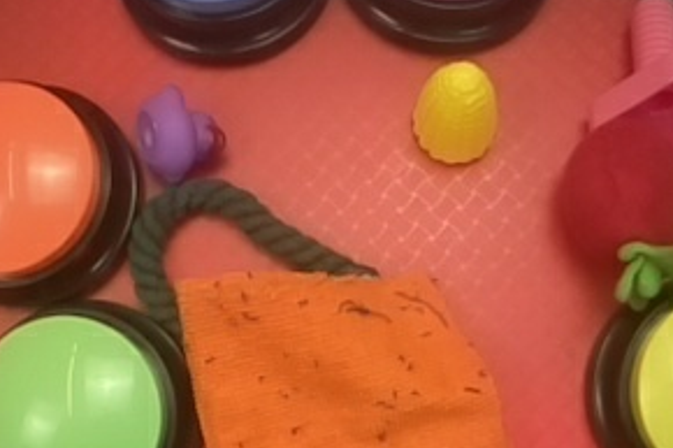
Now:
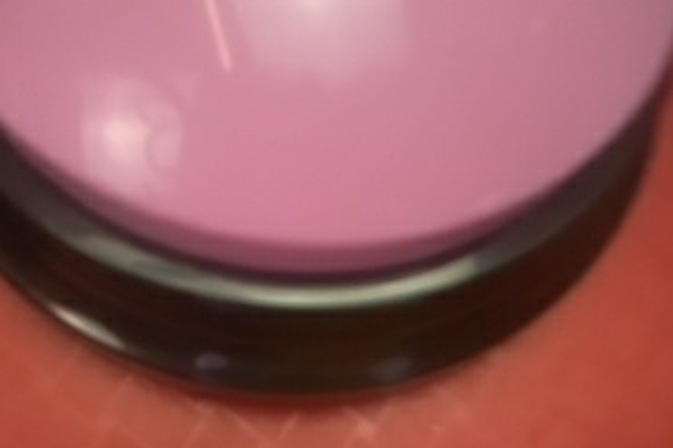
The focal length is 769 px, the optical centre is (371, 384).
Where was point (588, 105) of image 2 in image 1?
out of view
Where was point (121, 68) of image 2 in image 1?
out of view
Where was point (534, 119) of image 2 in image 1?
out of view
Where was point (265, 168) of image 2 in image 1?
out of view
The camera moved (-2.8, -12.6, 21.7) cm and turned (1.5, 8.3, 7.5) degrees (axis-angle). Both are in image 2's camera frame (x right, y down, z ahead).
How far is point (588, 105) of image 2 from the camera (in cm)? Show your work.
Same point in image 1: out of view, so can't triangulate
Depth ≈ 6.4 cm
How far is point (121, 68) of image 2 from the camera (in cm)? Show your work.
Same point in image 1: out of view, so can't triangulate
Depth ≈ 5.8 cm
